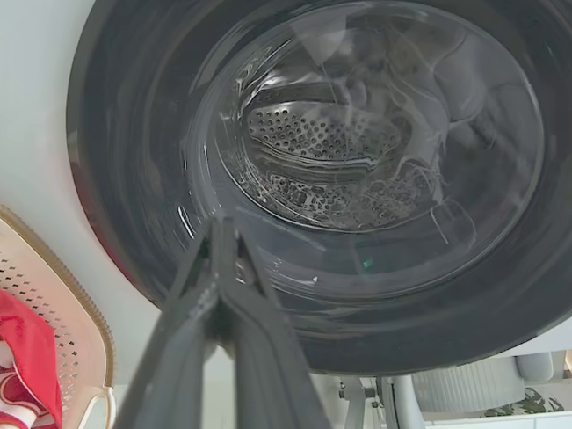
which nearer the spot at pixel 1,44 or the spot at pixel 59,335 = spot at pixel 1,44
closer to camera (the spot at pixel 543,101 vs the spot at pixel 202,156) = spot at pixel 543,101
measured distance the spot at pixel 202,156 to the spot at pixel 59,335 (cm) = 27.4
